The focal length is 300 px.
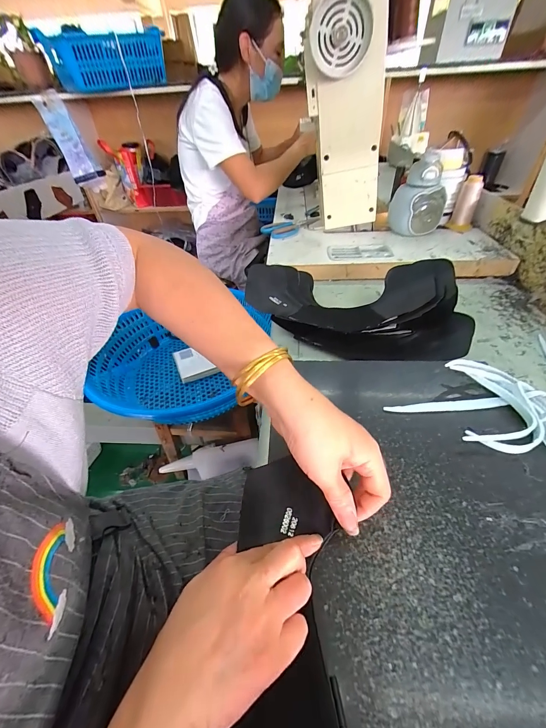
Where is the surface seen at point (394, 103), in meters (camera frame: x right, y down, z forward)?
(0.656, -1.404, 1.593)

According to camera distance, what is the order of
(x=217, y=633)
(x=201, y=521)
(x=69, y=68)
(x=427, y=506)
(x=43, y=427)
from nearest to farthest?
(x=217, y=633), (x=43, y=427), (x=427, y=506), (x=201, y=521), (x=69, y=68)

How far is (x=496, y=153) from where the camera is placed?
1.884 metres

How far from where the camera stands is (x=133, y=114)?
1685 mm

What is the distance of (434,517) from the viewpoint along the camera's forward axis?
270mm

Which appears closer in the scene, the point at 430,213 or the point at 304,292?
the point at 304,292

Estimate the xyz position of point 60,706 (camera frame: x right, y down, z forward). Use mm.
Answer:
(-158, 256, 221)

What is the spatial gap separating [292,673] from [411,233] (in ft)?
2.749

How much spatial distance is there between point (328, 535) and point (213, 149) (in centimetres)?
110.6

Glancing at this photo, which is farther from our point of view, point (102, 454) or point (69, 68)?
point (69, 68)

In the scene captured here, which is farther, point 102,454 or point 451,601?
point 102,454

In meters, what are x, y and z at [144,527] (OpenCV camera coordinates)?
(-0.158, 0.201, 0.363)

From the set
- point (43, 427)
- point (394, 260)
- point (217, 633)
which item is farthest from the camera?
point (394, 260)

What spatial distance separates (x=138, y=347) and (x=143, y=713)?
0.897 m

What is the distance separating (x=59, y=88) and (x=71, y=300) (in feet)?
7.163

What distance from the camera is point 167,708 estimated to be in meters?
0.162

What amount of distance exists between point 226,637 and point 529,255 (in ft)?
2.701

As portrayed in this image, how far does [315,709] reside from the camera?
17.2cm

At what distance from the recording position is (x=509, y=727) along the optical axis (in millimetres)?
180

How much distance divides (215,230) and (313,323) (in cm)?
80.7

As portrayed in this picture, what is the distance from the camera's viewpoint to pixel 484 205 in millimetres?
768

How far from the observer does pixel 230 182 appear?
101.1 centimetres

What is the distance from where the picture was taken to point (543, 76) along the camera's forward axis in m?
1.598
